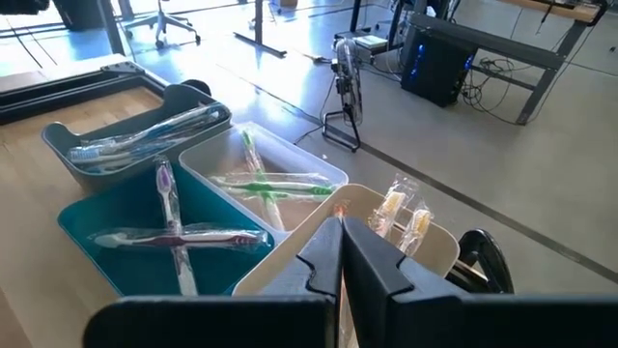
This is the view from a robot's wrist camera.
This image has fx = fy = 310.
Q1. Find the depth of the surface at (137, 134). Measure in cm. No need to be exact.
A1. around 43 cm

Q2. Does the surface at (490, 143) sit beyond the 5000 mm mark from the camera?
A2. no

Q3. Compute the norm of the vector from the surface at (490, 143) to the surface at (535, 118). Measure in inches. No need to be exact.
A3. around 32 in

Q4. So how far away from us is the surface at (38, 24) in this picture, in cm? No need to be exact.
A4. around 282 cm

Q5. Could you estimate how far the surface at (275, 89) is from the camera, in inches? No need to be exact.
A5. around 101 in

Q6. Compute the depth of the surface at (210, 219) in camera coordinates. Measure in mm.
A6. around 352 mm

